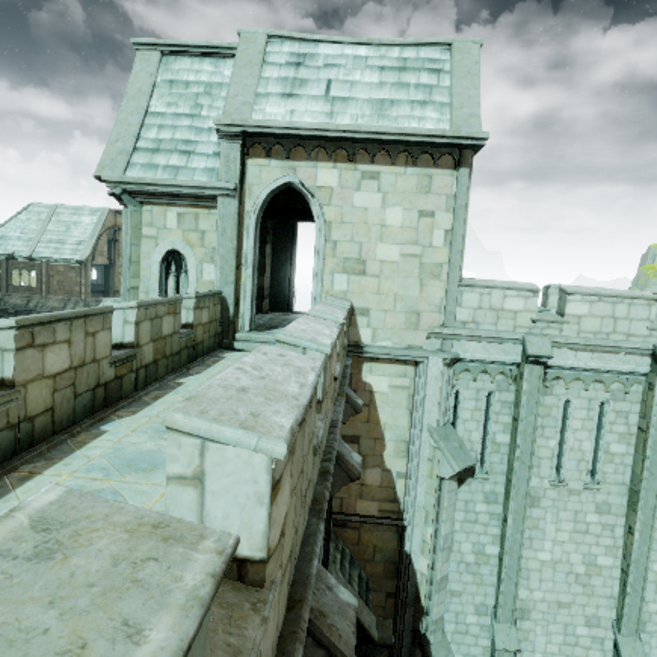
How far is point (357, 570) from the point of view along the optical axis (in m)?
13.6

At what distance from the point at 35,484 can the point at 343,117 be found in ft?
34.7

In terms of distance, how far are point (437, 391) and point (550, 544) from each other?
560cm

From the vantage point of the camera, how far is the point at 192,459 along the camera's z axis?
2494 millimetres

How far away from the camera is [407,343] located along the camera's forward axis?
13.3m

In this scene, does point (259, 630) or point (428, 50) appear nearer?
point (259, 630)

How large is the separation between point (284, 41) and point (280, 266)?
8.65 meters

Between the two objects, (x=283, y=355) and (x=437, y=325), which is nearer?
(x=283, y=355)

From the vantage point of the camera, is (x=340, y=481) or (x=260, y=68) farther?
(x=260, y=68)

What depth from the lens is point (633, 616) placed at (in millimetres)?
13371

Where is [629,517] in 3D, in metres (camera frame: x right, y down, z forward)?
(8.38, 5.22, 13.39)

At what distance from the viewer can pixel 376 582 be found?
14.2 m

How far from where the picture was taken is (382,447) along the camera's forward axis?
13712mm

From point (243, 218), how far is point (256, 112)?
2716 mm

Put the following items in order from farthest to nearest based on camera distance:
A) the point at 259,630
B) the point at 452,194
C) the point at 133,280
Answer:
1. the point at 133,280
2. the point at 452,194
3. the point at 259,630

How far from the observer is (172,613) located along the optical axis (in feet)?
4.04

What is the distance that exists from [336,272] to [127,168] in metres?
6.29

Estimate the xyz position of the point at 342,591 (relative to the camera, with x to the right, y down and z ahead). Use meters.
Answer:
(0.12, 2.25, 4.20)

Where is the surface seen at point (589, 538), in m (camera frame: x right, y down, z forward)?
(7.42, 5.92, 13.67)

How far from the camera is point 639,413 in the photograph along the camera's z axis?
13.2 metres

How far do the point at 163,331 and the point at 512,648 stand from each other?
41.3 feet

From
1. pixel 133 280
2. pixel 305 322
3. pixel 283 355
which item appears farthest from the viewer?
pixel 133 280

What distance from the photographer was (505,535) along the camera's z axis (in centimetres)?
1340
